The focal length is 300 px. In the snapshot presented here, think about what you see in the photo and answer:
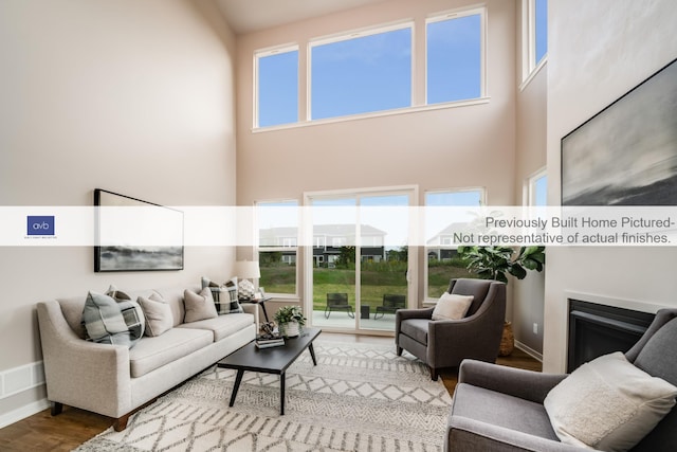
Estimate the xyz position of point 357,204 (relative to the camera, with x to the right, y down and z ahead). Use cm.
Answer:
(29, -34, 480)

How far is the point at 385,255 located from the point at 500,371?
9.57ft

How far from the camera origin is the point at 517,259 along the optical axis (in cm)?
354

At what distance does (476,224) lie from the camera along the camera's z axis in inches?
160

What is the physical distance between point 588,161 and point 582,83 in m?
0.63

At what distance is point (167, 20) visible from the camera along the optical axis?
3.86 meters

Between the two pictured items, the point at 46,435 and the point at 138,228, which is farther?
the point at 138,228

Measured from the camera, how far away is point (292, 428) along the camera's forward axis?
2.11m

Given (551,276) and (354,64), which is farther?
(354,64)

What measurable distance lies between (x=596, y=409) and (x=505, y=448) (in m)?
0.44

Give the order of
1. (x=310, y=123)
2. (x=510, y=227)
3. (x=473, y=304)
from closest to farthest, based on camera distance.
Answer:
(x=473, y=304) → (x=510, y=227) → (x=310, y=123)

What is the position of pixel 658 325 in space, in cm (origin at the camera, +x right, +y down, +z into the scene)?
(144, 45, 136)

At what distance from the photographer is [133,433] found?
2.07 metres

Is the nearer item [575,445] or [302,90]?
[575,445]

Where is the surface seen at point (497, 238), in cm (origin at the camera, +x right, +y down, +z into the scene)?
(206, 16, 391)

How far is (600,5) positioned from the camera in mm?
1991

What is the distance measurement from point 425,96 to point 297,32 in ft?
8.20

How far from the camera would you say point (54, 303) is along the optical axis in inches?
92.1

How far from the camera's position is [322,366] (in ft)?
10.5

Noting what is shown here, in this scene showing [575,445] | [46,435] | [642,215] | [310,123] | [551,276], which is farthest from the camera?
[310,123]

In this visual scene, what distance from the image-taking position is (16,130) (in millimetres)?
2297

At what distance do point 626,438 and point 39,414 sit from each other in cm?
358

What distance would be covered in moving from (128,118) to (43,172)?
107cm
